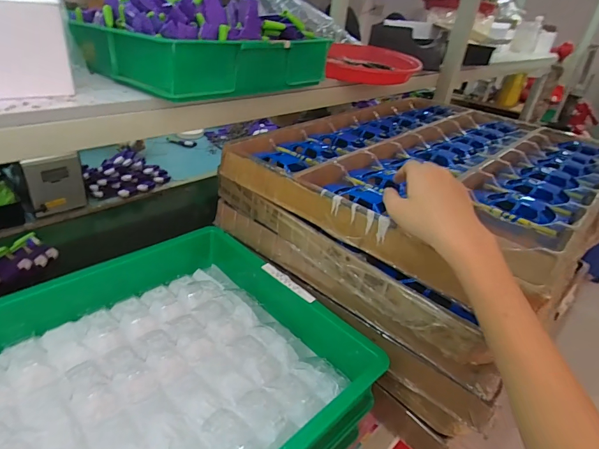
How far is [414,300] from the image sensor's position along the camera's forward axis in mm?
404

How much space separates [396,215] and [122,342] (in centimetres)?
38.6

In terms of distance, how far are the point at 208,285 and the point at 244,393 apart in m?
0.19

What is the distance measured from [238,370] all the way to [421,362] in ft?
0.73

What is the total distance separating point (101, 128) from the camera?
540 mm

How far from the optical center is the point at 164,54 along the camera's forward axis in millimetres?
482

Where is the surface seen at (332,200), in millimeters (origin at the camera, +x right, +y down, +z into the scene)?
(39, -29, 466)

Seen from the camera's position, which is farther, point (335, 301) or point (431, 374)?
point (335, 301)

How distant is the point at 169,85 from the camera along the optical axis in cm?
49.2

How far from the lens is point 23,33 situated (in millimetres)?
441

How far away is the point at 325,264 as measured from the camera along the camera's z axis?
1.581 ft

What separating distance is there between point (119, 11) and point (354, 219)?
0.49m

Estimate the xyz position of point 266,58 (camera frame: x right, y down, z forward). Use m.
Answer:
(-0.053, -0.264, 0.593)

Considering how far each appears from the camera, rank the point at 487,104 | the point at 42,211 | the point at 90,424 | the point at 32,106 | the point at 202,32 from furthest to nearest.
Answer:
the point at 487,104 > the point at 42,211 > the point at 202,32 > the point at 32,106 > the point at 90,424

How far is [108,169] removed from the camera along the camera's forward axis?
100.2cm

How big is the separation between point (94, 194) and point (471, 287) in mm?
954

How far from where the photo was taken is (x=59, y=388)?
0.41 m

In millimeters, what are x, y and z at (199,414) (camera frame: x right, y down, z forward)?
(-113, 212, 411)

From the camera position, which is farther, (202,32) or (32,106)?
(202,32)

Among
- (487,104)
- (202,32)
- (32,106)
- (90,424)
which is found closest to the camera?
(90,424)

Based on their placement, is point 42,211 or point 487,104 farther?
point 487,104

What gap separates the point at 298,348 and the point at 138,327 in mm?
226

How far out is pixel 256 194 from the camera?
55.6 cm
